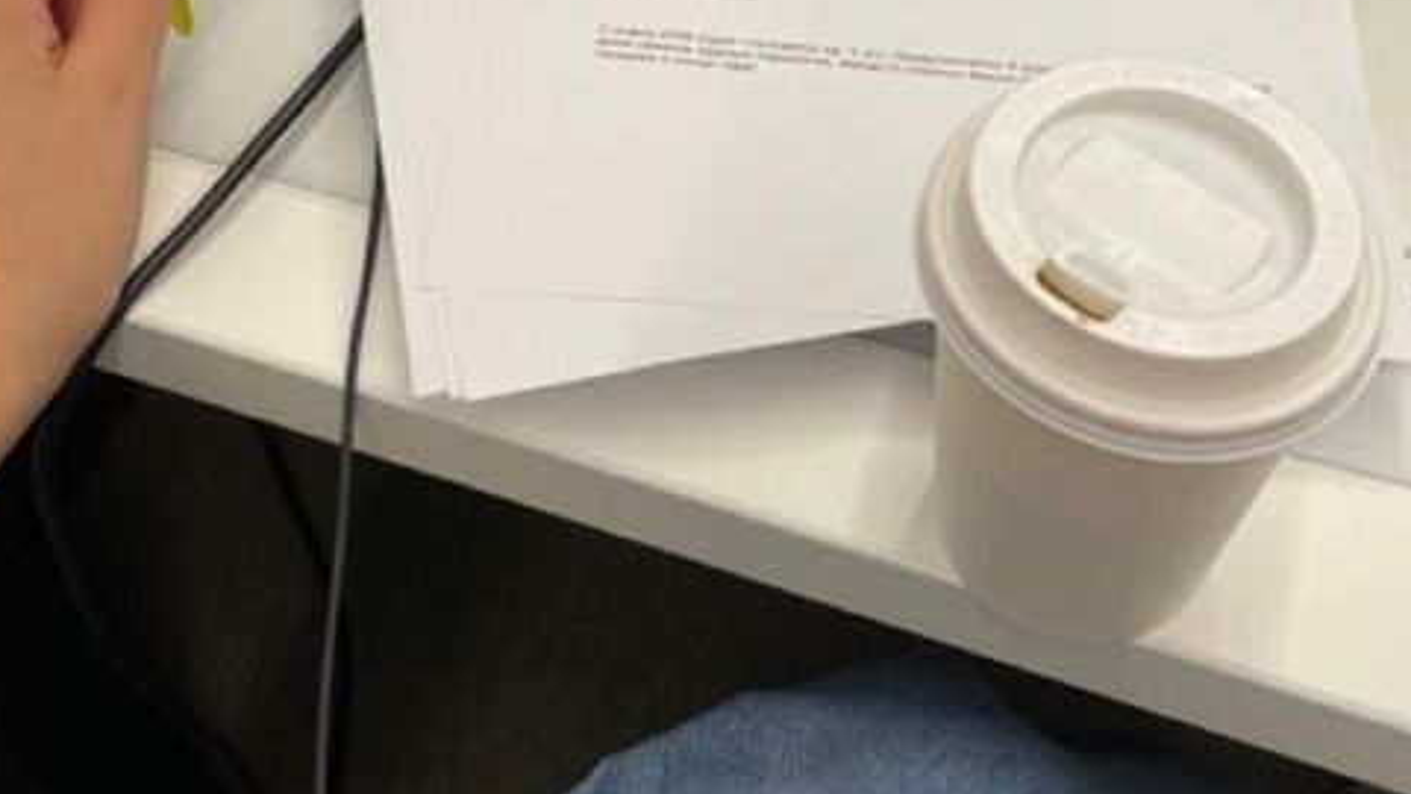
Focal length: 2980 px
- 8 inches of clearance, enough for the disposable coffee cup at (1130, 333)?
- yes
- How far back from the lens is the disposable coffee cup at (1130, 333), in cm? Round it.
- 58 centimetres
